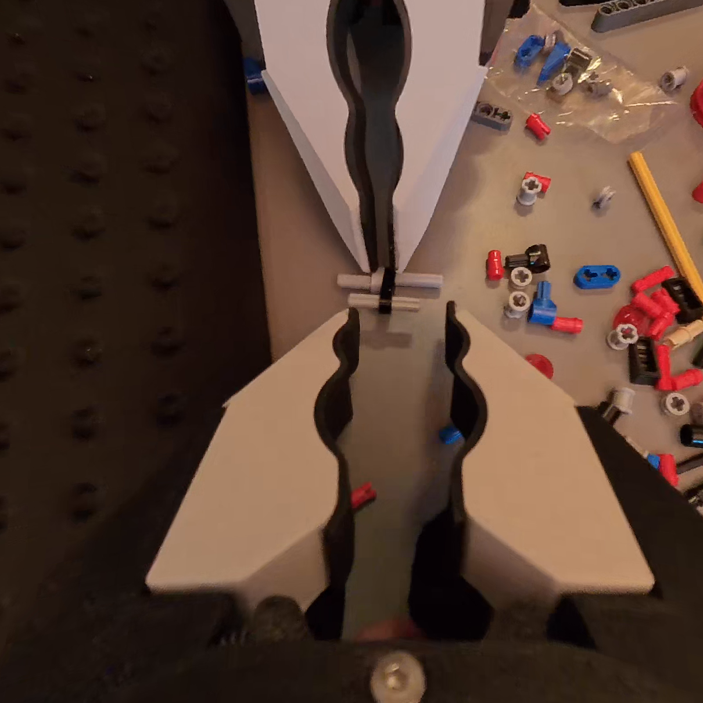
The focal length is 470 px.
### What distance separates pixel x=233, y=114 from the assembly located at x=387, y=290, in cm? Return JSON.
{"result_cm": 9.3}

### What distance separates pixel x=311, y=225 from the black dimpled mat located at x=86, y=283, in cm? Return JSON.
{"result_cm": 7.6}

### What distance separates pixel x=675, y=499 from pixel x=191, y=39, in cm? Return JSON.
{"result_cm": 21.6}

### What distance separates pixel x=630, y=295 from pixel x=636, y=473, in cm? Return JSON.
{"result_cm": 10.7}

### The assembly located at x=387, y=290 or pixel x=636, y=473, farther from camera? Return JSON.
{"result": "assembly located at x=387, y=290"}

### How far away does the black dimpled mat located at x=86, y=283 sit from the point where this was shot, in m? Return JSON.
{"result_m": 0.158}

